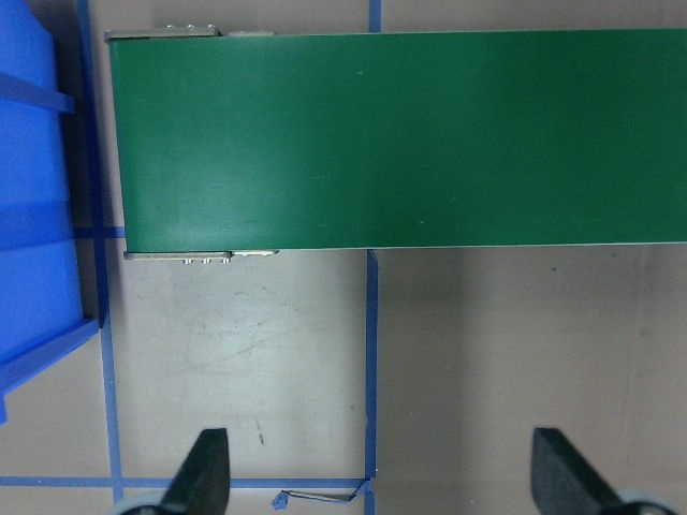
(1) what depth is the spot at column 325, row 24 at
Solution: Approx. 16.1 in
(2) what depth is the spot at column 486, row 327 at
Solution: Approx. 17.7 in
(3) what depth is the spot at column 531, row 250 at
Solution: Approx. 17.3 in
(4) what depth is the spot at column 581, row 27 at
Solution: Approx. 16.2 in
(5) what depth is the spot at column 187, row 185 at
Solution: Approx. 14.3 in
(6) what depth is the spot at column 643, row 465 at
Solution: Approx. 18.5 in
